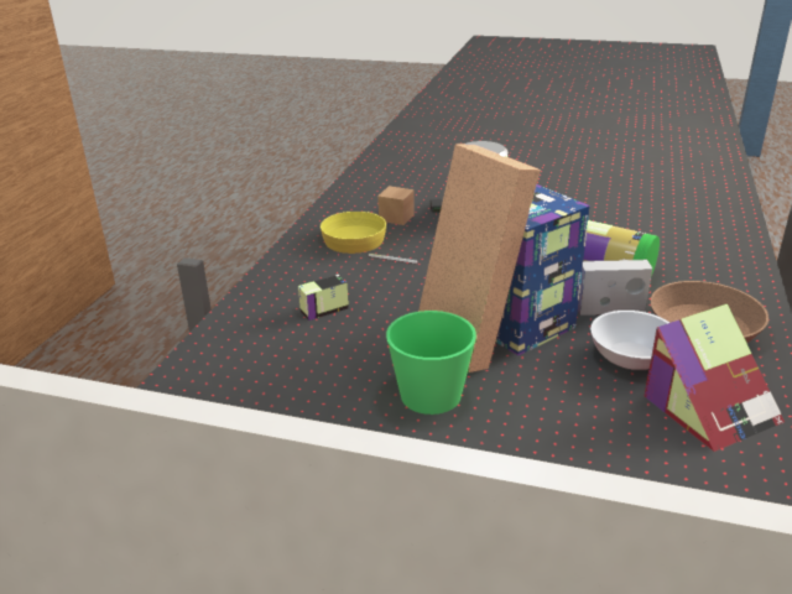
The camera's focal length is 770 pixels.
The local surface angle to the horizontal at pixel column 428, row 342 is 80 degrees.
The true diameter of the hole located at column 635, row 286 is 2 centimeters.
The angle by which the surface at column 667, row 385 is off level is 90 degrees.
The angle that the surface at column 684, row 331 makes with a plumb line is 48 degrees.
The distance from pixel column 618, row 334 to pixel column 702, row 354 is 13 centimeters.
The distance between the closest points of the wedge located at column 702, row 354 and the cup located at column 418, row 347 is 18 centimeters.
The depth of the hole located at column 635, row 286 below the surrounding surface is 1 centimeter.
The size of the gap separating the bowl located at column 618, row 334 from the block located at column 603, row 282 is 4 centimeters.
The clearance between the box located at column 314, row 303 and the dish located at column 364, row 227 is 13 centimeters.
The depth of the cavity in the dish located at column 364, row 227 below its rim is 2 centimeters.
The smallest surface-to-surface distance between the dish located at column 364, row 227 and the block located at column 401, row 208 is 3 centimeters.
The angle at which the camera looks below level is 30 degrees.
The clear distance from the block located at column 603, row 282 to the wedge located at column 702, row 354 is 13 centimeters.
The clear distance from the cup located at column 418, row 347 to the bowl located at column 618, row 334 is 15 centimeters.
